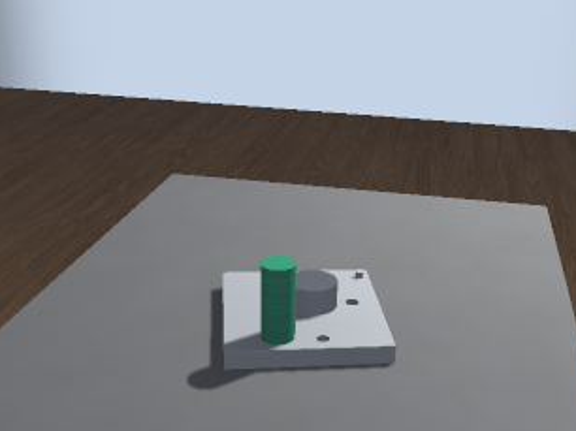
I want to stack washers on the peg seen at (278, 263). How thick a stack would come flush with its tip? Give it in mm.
69 millimetres.
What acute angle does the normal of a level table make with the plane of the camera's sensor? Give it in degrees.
21 deg.
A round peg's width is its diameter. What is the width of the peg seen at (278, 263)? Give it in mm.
30 millimetres.
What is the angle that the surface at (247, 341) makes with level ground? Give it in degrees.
1 deg.
